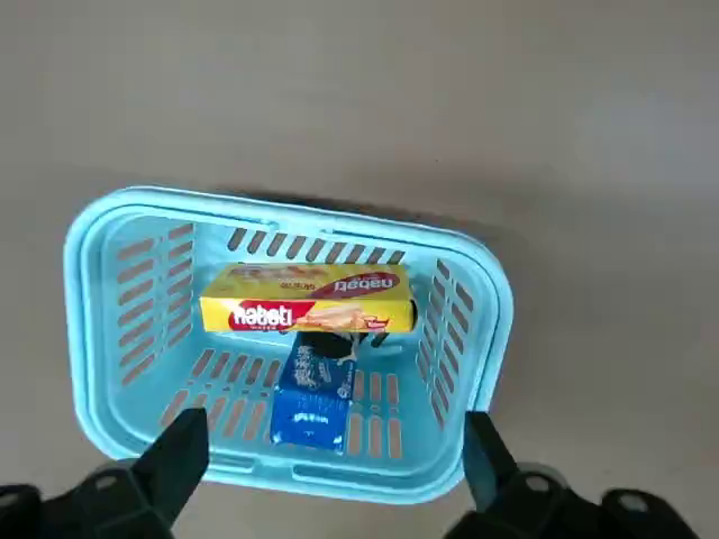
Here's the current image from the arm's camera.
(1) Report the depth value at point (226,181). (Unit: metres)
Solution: It's roughly 0.461 m from the lens.
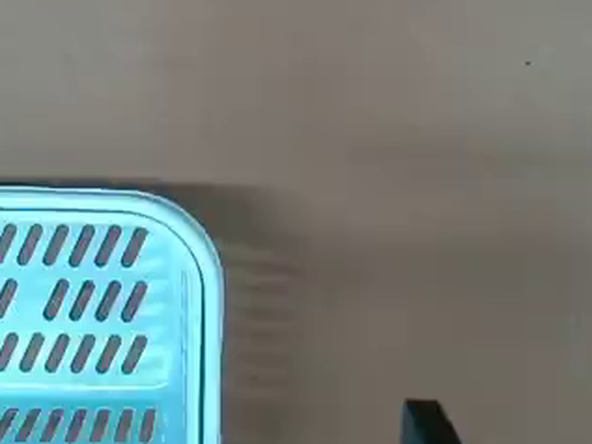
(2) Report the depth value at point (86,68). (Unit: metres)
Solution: It's roughly 0.568 m from the lens.
